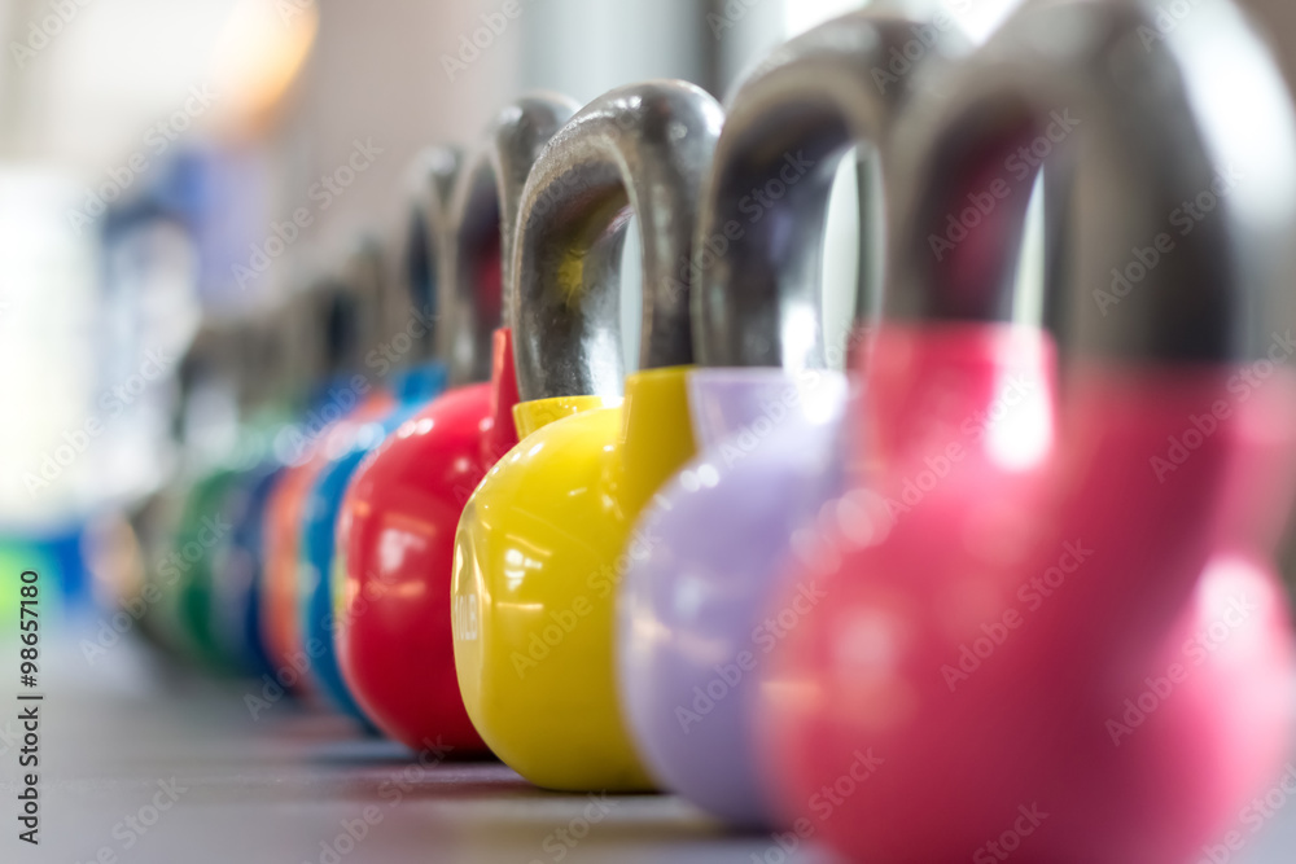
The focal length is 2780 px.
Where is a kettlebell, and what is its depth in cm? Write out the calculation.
Position in the image: (581, 433)
Endpoints: (529, 780), (638, 86)
Size in the image = sqrt((638 - 529)^2 + (780 - 86)^2) = 703 px
Real size: about 26.2 cm
Depth = focal length * real size / size in the image = 2780 * 26.2 / 703 = 103.6 cm
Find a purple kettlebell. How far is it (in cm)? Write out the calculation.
Position in the image: (753, 404)
Endpoints: (675, 786), (844, 16)
Size in the image = sqrt((844 - 675)^2 + (786 - 16)^2) = 788 px
Real size: about 26.2 cm
Depth = focal length * real size / size in the image = 2780 * 26.2 / 788 = 92.4 cm
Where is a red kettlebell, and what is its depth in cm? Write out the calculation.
Position in the image: (438, 464)
Endpoints: (381, 728), (521, 101)
Size in the image = sqrt((521 - 381)^2 + (728 - 101)^2) = 642 px
Real size: about 27.2 cm
Depth = focal length * real size / size in the image = 2780 * 27.2 / 642 = 117.8 cm
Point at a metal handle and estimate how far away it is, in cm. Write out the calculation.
Position in the image: (590, 238)
Endpoints: (556, 394), (662, 80)
Size in the image = sqrt((662 - 556)^2 + (394 - 80)^2) = 331 px
Real size: about 12.9 cm
Depth = focal length * real size / size in the image = 2780 * 12.9 / 331 = 108.3 cm
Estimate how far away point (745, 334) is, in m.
0.958
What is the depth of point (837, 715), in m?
0.809
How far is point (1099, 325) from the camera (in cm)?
79.4
